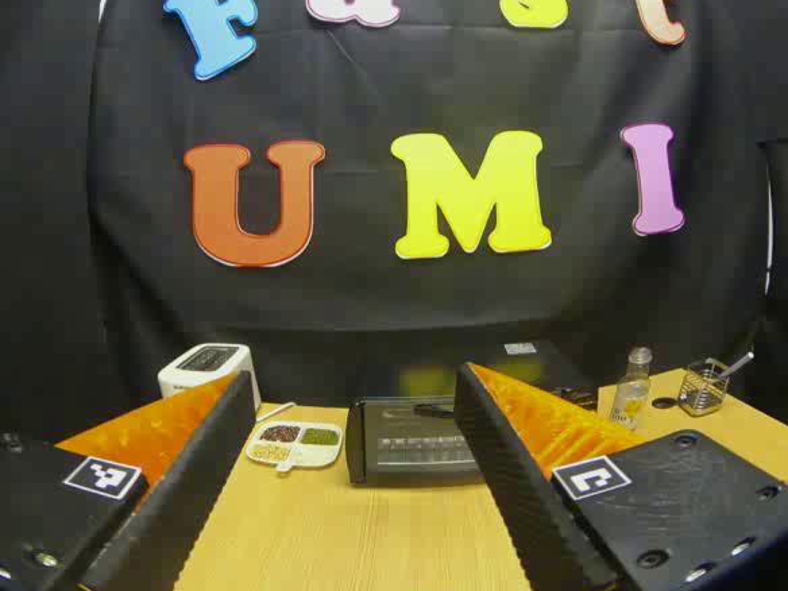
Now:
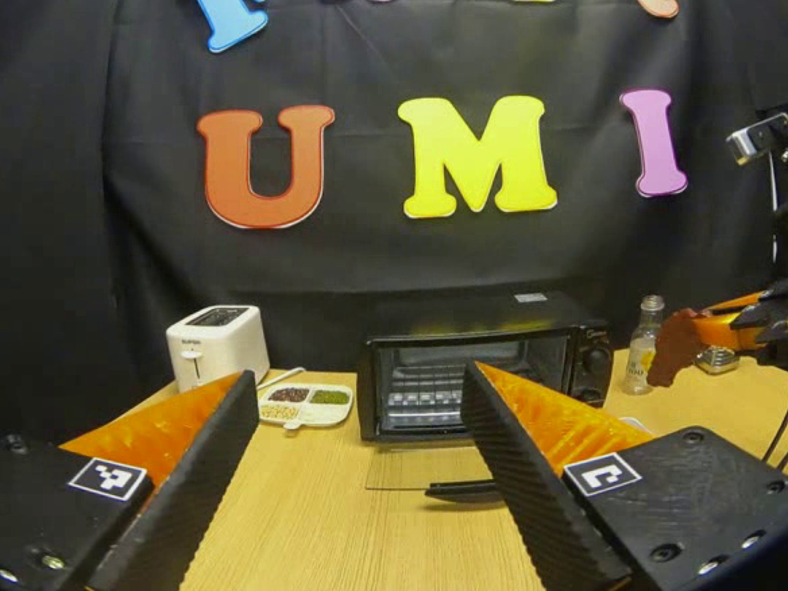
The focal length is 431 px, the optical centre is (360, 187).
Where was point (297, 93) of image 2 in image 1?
[286, 126]
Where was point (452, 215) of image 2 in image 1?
[444, 255]
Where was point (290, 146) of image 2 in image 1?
[280, 183]
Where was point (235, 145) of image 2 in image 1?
[223, 180]
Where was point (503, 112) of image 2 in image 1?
[500, 148]
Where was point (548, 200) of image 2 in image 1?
[542, 240]
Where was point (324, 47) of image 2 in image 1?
[315, 77]
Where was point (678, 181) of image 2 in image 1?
[675, 219]
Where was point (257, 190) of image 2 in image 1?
[245, 228]
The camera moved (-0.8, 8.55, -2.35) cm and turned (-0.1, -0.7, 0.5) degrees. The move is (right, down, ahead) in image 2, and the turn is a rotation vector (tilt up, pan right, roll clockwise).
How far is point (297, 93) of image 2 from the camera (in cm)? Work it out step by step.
Match in image 1: (286, 126)
Lens distortion: too large to triangulate
Depth by eye ~ 91.1 cm
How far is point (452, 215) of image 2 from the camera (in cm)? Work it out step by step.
Match in image 1: (444, 255)
Lens distortion: too large to triangulate
Depth by eye ~ 84.3 cm
